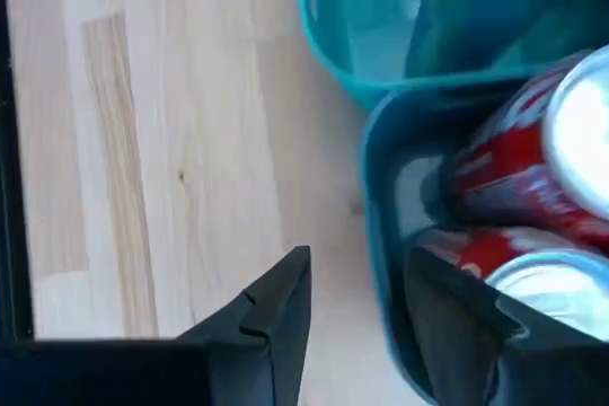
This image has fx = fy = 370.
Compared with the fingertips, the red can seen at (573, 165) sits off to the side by 5.9cm to the right.
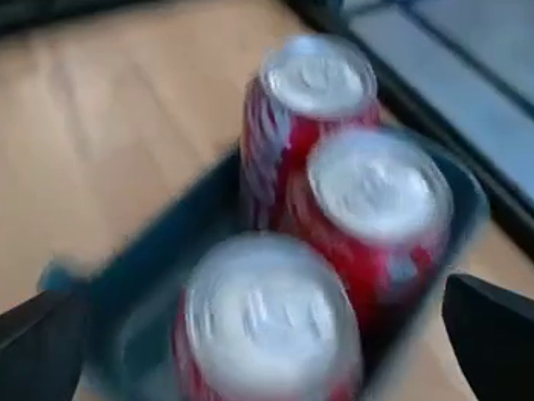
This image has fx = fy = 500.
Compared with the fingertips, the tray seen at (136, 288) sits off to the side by 6.1cm to the left.
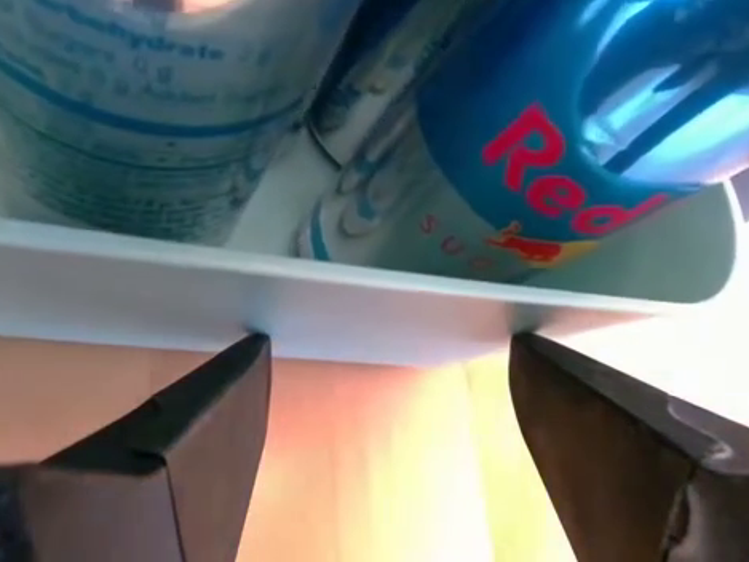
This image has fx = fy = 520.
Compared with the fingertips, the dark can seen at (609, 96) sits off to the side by 2.7cm to the right.
